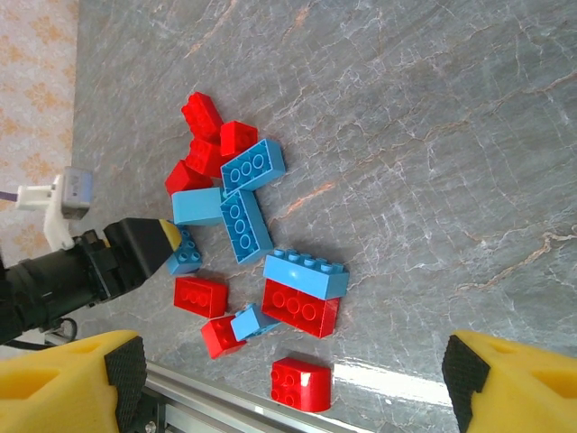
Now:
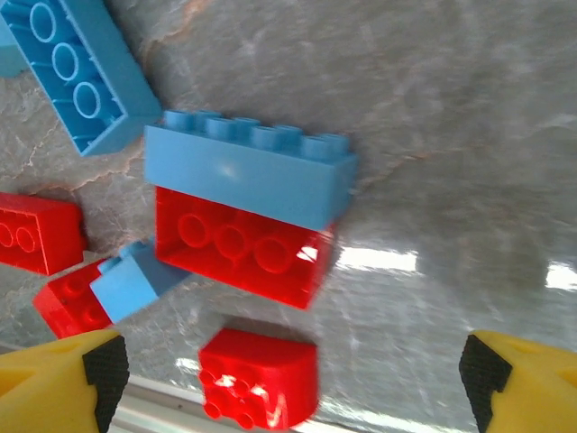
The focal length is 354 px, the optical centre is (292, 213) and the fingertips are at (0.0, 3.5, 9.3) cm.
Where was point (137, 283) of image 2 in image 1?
[252, 320]
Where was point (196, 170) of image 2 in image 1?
[282, 273]
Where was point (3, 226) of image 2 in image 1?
[194, 292]
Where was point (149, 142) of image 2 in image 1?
[266, 261]
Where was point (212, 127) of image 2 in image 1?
[291, 257]
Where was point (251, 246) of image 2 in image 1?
[301, 308]
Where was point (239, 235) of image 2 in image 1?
[296, 302]
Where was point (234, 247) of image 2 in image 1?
[294, 308]
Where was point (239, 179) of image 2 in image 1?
[297, 278]
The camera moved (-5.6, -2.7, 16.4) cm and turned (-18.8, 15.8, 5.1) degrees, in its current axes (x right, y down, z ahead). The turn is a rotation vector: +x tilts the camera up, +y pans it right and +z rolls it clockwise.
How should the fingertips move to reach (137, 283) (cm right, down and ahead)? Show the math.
In image 1: (252, 320)
Lens distortion: small
With the camera's turn undone = (252, 320) rotated by (18.8, -15.8, -5.1) degrees = (156, 211)
Shift in y = 211 - 283 = -72 px
Pixels from centre = 211 - 213 = -2 px
Depth = (focal length * move down - pixels from centre * move ahead) / shift = (354 * (-2.7) - (-2) * 16.4) / (-72) = (-955.8 - (-32.8)) / (-72) = -923 / (-72) = 12.8 cm
Right of the camera = (x - centre x) * depth / focal length = (137 - 292) * 12.8 / 354 = -5.6 cm
Down from the camera = (y - centre y) * depth / focal length = (283 - 213) * 12.8 / 354 = 2.5 cm
Offset = (right, down, depth) - fingertips = (-5.6, 2.5, 12.8) - (0.0, 3.5, 9.3) = (-5.6, -1.0, 3.5) cm
Would closing now pinch that exact spot? no
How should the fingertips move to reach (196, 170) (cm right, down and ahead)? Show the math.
In image 1: (282, 273)
Lens distortion: small
With the camera's turn undone = (282, 273) rotated by (18.8, -15.8, -5.1) degrees = (181, 161)
Shift in x = 181 - 196 = -15 px
Pixels from centre = 181 - 292 = -111 px
Depth = (focal length * move right - pixels from centre * move ahead) / shift = (354 * (-5.6) - (-111) * 16.4) / (-15) = (-1982.4 - (-1820.4)) / (-15) = -162 / (-15) = 10.8 cm
Right of the camera = (x - centre x) * depth / focal length = (196 - 292) * 10.8 / 354 = -2.9 cm
Down from the camera = (y - centre y) * depth / focal length = (170 - 213) * 10.8 / 354 = -1.3 cm
Offset = (right, down, depth) - fingertips = (-2.9, -1.3, 10.8) - (0.0, 3.5, 9.3) = (-2.9, -4.8, 1.5) cm
Would closing now pinch that exact spot? no
